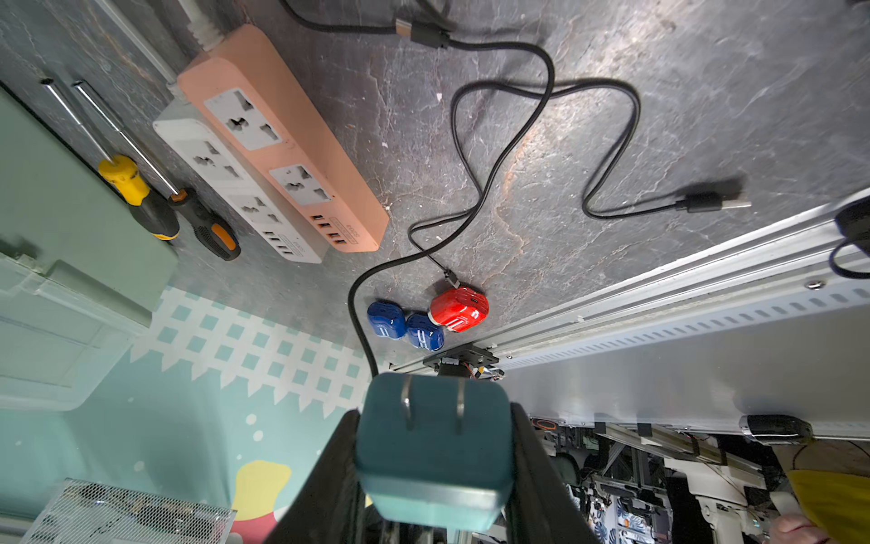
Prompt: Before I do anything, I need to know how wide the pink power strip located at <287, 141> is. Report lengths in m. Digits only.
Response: 0.056

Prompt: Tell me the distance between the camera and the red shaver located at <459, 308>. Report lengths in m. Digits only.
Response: 0.337

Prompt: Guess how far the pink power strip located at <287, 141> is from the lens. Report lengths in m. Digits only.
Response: 0.185

